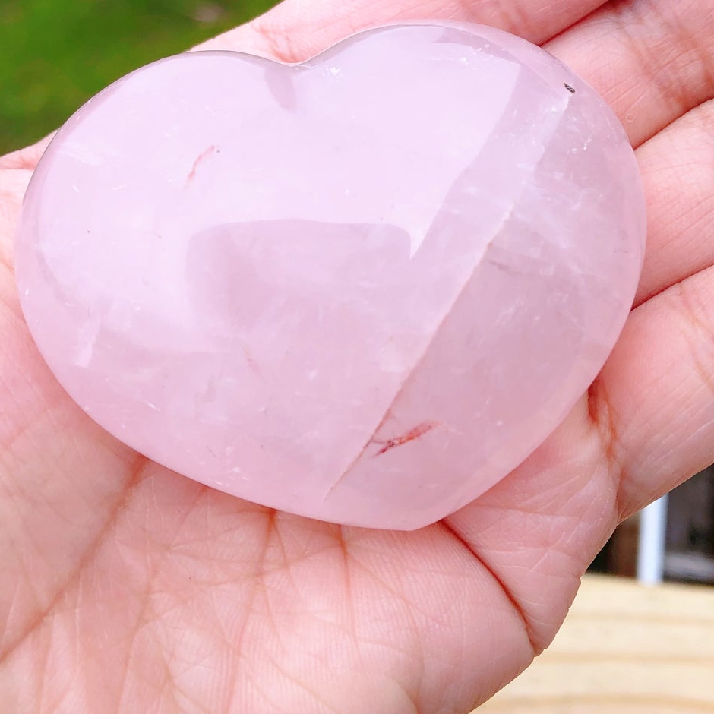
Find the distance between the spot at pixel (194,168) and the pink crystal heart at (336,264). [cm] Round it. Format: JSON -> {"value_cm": 2}
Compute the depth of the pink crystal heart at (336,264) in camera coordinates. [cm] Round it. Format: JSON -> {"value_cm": 16}
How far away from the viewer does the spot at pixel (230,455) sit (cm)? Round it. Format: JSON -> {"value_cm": 16}
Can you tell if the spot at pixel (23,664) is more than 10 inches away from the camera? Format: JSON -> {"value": false}
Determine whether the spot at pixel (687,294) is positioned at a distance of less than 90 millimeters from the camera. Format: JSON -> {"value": false}
